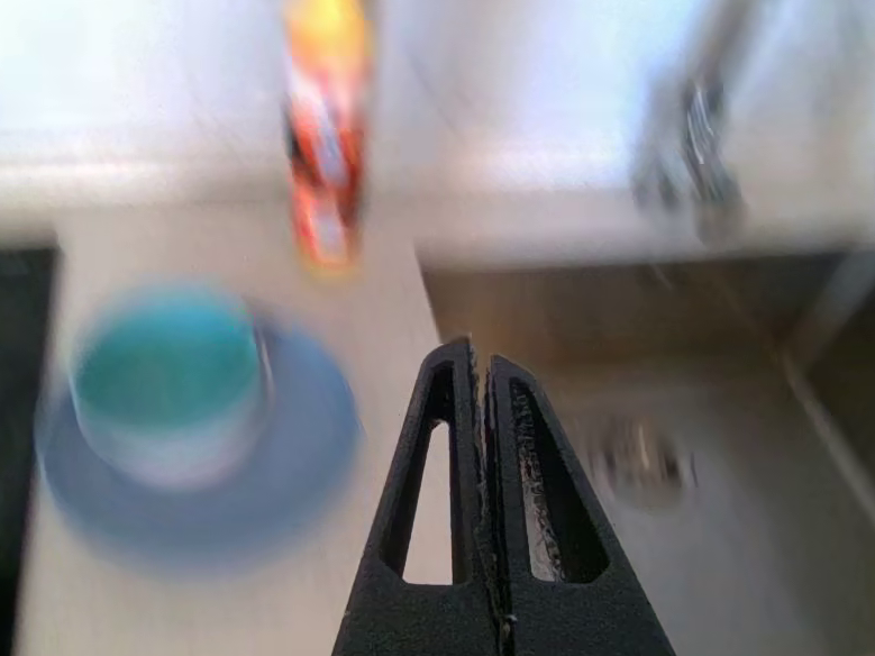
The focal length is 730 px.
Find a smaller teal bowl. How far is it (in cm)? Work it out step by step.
Pixel: (172, 373)
Edges: (169, 289), (169, 488)
Size in pixels = 488 - 289 = 199 px
Physical size ≈ 13.0 cm
Distance from the camera = focal length × physical size / size in pixels = 730 × 13.0 / 199 = 47.7 cm
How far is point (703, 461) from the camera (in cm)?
79.2
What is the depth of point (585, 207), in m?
0.71
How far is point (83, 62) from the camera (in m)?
0.55
